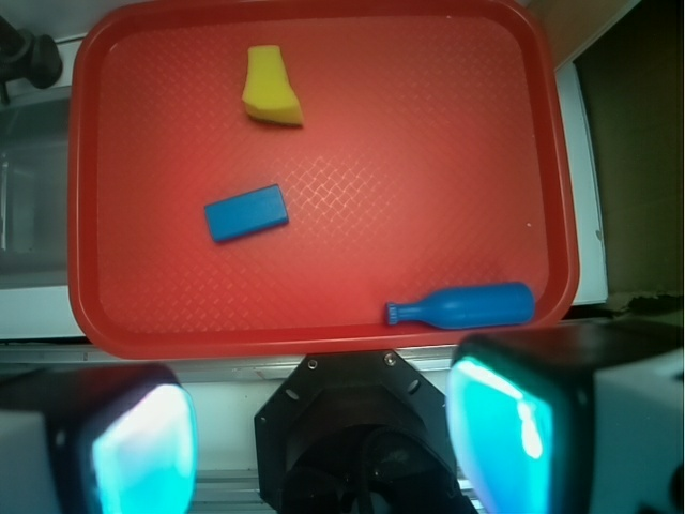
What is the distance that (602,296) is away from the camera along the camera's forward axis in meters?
0.305

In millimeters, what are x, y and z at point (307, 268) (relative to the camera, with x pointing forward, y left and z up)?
(290, 14, -5)

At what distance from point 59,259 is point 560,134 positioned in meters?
0.460

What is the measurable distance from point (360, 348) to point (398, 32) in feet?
0.914

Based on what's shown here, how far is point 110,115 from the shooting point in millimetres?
301

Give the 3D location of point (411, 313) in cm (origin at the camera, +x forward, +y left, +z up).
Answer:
(26.9, -6.6, -3.9)

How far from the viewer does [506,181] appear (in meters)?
0.299

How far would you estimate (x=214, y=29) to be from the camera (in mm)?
309

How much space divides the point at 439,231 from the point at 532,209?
0.085 m

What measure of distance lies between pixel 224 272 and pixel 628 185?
1.142ft

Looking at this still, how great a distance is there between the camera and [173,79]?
304 mm

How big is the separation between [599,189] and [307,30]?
302 mm

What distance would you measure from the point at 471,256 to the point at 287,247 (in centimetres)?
15.3

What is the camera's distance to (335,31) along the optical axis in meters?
0.308

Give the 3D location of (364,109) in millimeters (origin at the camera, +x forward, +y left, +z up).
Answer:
(303, -34, 132)

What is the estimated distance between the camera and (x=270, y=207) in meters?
0.285

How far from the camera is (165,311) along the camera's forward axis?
0.287 meters

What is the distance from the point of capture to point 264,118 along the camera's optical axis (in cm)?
29.6
